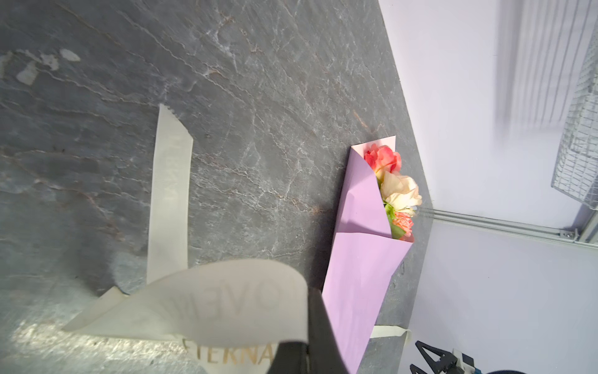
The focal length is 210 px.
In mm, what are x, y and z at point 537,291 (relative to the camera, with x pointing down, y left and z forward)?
(316, -735, 657)

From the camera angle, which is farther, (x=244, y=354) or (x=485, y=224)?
(x=485, y=224)

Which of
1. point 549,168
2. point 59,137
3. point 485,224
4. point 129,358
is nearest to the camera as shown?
point 59,137

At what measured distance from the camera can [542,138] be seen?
48.1cm

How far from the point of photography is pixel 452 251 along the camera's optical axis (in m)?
0.83

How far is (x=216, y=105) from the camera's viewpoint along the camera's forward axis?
18.5cm

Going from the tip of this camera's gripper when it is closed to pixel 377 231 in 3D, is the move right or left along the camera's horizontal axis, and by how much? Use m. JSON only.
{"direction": "right", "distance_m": 0.122}

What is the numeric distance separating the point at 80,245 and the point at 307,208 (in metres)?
0.21

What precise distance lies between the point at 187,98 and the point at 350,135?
24.6cm

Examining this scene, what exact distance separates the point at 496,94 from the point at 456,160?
0.730ft

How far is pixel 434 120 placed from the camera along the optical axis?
555mm

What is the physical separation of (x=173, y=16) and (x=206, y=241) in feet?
0.55

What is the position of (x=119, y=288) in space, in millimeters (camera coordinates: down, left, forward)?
(68, 129, 147)

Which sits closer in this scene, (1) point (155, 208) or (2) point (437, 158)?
(1) point (155, 208)

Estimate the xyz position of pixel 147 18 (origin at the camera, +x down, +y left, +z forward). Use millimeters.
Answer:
(-107, 108, 145)

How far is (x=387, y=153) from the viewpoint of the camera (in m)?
0.35

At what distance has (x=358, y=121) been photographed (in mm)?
360

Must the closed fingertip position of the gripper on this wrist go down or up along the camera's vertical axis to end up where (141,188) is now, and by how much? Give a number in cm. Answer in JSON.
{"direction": "up", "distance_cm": 4.8}

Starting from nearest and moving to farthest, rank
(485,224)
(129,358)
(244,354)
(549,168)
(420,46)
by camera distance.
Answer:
(244,354) → (129,358) → (420,46) → (549,168) → (485,224)

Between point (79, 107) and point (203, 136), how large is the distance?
72mm

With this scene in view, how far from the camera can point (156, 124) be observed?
0.507 ft

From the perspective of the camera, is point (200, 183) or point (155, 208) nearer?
point (155, 208)

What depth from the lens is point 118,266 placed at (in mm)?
145

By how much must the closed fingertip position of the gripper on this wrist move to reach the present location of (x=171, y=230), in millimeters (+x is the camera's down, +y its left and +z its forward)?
(-16, 105, 74)

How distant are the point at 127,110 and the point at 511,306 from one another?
1033 mm

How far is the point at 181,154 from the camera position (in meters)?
0.17

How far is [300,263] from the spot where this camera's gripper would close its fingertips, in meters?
0.19
